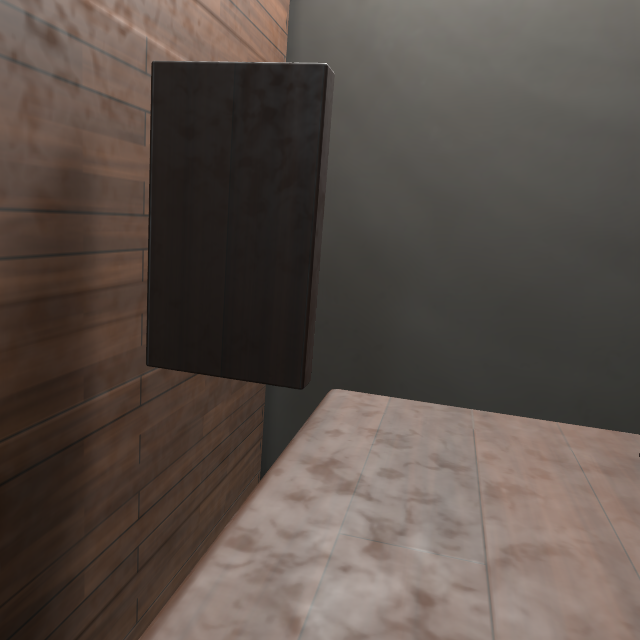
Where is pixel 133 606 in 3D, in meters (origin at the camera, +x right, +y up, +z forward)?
(-0.382, -0.587, 1.101)

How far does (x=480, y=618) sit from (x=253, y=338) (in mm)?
533

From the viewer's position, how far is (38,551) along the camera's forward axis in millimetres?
802

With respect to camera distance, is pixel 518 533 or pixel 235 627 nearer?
pixel 235 627

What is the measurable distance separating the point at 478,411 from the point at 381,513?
35.0 cm

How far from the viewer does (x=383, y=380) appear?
67.19 inches

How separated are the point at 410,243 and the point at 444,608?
132.7 cm

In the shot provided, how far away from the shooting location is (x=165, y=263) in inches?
33.06

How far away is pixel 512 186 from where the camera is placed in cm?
152.4

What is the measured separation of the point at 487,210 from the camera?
1550mm

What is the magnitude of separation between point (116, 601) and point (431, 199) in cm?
127.4

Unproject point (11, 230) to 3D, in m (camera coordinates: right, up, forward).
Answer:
(-0.391, 0.114, 0.682)

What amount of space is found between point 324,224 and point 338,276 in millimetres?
167

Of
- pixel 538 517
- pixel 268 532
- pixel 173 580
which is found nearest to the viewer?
pixel 268 532

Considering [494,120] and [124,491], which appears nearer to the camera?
[124,491]

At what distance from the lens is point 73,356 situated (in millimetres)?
827

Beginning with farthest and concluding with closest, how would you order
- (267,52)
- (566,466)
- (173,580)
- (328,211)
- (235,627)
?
(328,211), (267,52), (173,580), (566,466), (235,627)

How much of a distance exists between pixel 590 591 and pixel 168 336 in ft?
2.169

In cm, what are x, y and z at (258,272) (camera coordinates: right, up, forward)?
(-9.2, 7.1, 80.5)

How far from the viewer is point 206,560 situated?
0.409m

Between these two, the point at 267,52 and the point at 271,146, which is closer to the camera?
the point at 271,146

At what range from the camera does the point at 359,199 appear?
5.354 feet

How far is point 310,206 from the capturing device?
2.527ft
